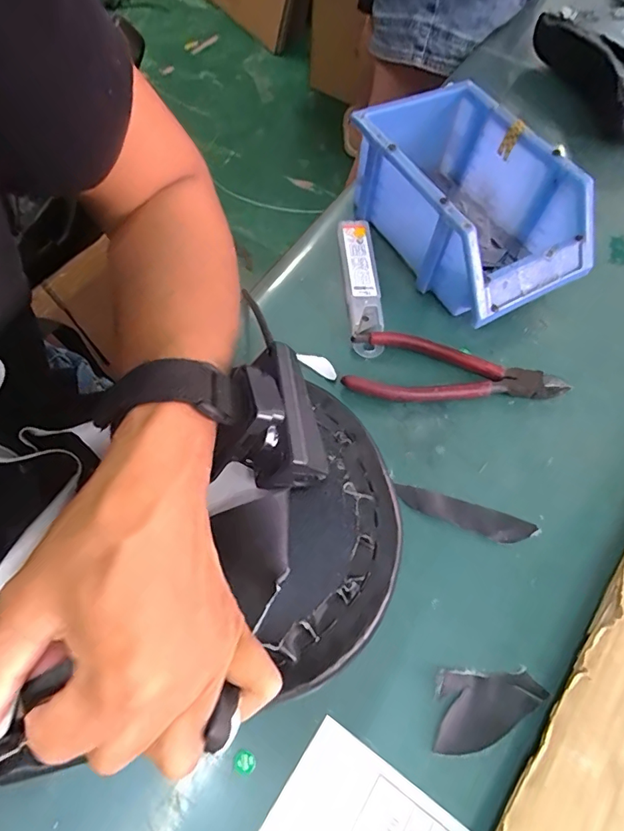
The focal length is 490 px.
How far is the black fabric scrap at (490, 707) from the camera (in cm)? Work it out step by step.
Edge pixels: (436, 693), (549, 693)
Actual size across the view ~ 5.8 cm
Apparent size = 549 - 436 = 113 px
Distance from the camera = focal length * actual size / apparent size = 490 * 5.8 / 113 = 25.2 cm
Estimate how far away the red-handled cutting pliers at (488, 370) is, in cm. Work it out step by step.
Edge pixels: (353, 338), (571, 388)
Actual size across the view ~ 15.9 cm
Apparent size = sqrt((571 - 353)**2 + (388 - 338)**2) = 224 px
Distance from the camera = focal length * actual size / apparent size = 490 * 15.9 / 224 = 34.8 cm
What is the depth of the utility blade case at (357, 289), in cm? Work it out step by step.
Edge pixels: (353, 220), (371, 358)
Actual size across the view ~ 10.9 cm
Apparent size = sqrt((371 - 353)**2 + (358 - 220)**2) = 139 px
Distance from the camera = focal length * actual size / apparent size = 490 * 10.9 / 139 = 38.4 cm
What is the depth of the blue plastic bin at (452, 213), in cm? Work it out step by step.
Edge pixels: (474, 83), (474, 325)
Actual size across the view ~ 19.2 cm
Apparent size = 325 - 83 = 242 px
Distance from the camera = focal length * actual size / apparent size = 490 * 19.2 / 242 = 38.9 cm
